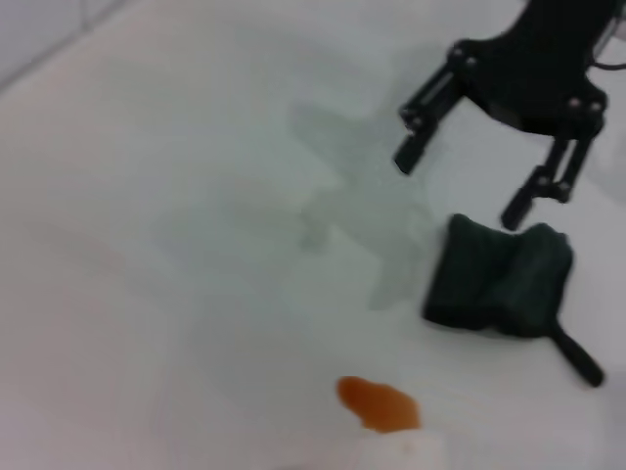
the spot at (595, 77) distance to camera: 68 centimetres
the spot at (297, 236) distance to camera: 43 centimetres
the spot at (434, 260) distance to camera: 45 centimetres
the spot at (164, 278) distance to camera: 39 centimetres
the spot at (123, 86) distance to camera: 50 centimetres
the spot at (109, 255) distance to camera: 39 centimetres
